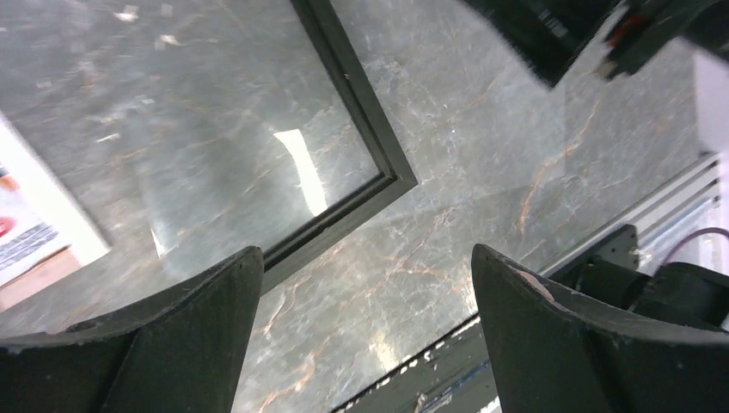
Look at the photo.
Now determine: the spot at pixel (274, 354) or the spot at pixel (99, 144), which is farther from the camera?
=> The spot at pixel (274, 354).
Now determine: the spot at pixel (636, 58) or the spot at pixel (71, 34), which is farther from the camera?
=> The spot at pixel (71, 34).
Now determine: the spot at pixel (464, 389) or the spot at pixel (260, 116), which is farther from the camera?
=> The spot at pixel (464, 389).
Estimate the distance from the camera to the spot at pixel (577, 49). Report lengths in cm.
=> 16.7 centimeters.
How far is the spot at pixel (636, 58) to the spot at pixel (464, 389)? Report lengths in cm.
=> 36.4 centimeters.
